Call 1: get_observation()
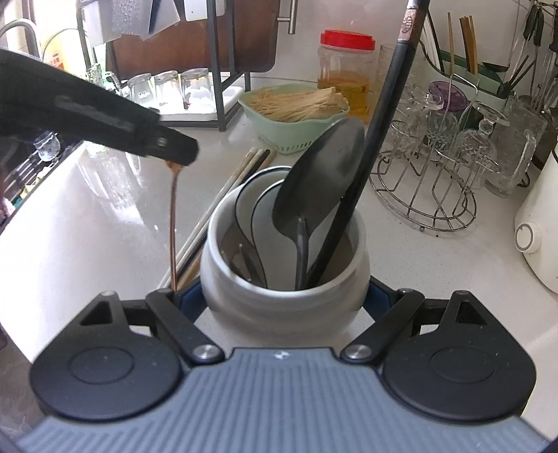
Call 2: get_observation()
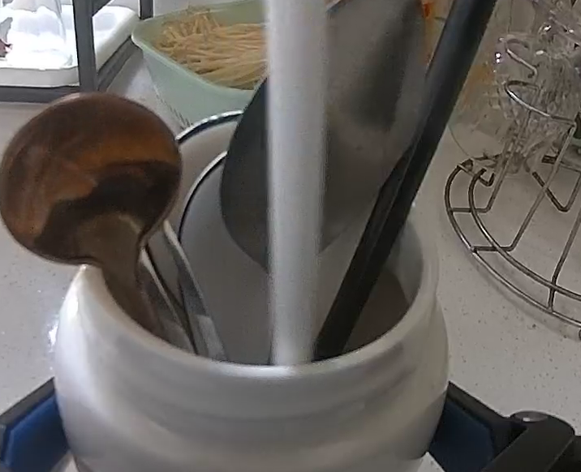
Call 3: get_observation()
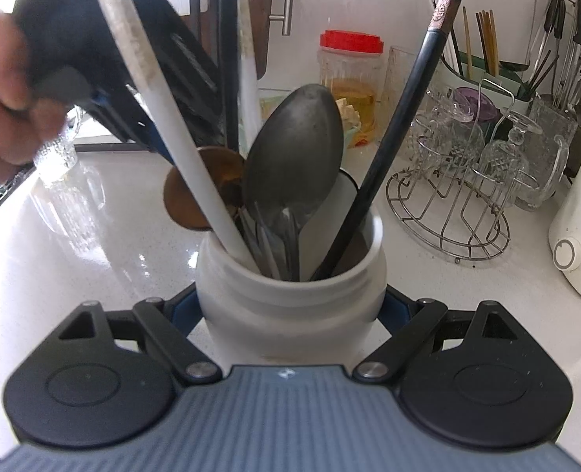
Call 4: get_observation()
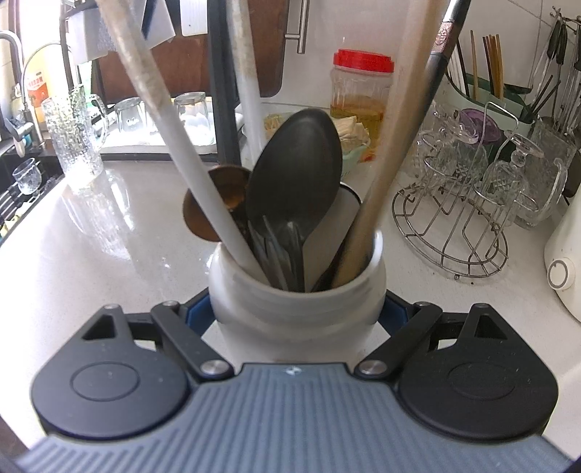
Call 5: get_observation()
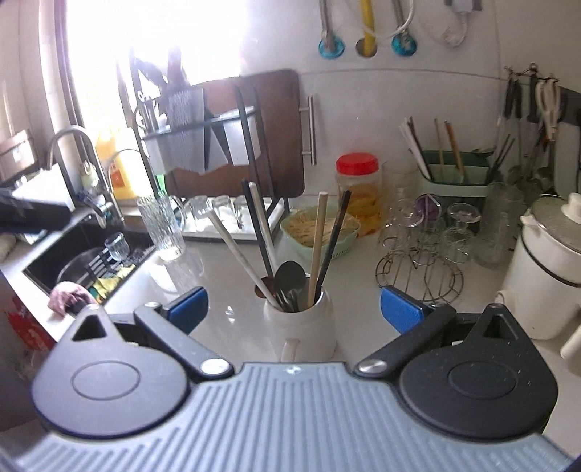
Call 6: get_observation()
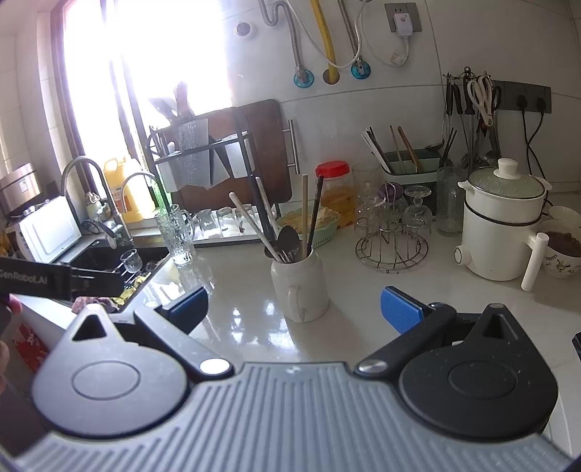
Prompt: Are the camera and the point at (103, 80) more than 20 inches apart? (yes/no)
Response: Yes

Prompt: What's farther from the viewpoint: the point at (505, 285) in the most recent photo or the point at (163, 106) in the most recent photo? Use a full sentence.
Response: Between the point at (505, 285) in the most recent photo and the point at (163, 106) in the most recent photo, the greater distance from the camera belongs to the point at (163, 106) in the most recent photo.

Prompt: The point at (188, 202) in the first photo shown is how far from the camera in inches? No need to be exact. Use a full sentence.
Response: The range from the camera to the point at (188, 202) in the first photo shown is 12 inches.

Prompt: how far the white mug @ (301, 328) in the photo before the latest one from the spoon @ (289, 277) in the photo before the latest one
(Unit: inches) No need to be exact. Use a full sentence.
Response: The vector from the white mug @ (301, 328) in the photo before the latest one to the spoon @ (289, 277) in the photo before the latest one has a length of 2 inches.

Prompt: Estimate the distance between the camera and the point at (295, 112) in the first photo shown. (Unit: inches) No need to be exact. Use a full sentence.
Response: The camera depth at the point at (295, 112) in the first photo shown is 13 inches.

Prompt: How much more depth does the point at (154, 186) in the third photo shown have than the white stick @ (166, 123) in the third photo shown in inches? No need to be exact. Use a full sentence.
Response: Seen from the camera, the point at (154, 186) in the third photo shown lies further off than the white stick @ (166, 123) in the third photo shown by about 10 inches.

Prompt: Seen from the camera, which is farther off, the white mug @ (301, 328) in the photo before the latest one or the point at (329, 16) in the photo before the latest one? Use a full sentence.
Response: Depth comparison of the white mug @ (301, 328) in the photo before the latest one and the point at (329, 16) in the photo before the latest one: the farther is the point at (329, 16) in the photo before the latest one.

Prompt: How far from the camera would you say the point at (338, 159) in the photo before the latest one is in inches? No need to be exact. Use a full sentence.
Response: The distance between the lens and the point at (338, 159) in the photo before the latest one is 22 inches.

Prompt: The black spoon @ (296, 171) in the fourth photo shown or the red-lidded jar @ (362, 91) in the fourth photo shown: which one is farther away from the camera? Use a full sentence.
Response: When the black spoon @ (296, 171) in the fourth photo shown and the red-lidded jar @ (362, 91) in the fourth photo shown are compared by camera distance, the farther is the red-lidded jar.

